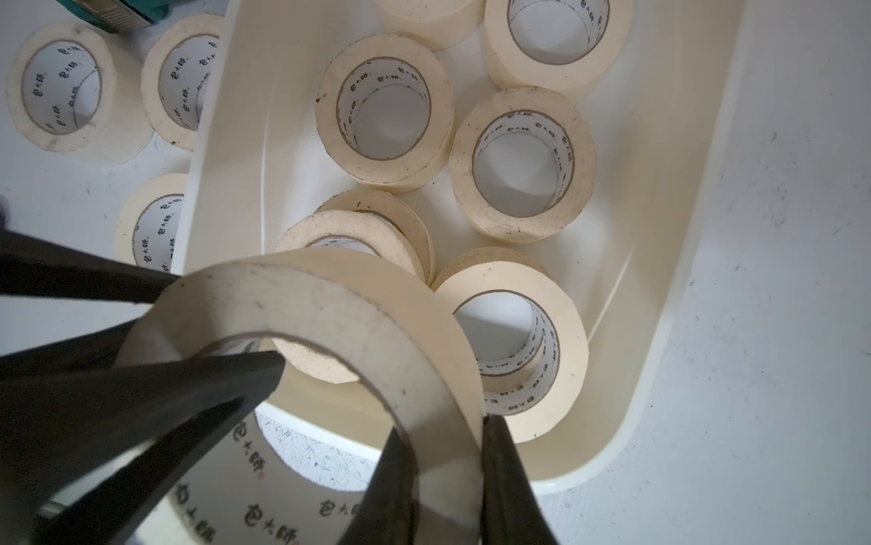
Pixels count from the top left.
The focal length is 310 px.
- Distance of the art tape near (379,63) from the lens?
- About 26 cm
- Tell me how wide the art tape near (379,63) is.
- About 12 cm
- Jaw opening for the roll near (530,110)?
- About 12 cm
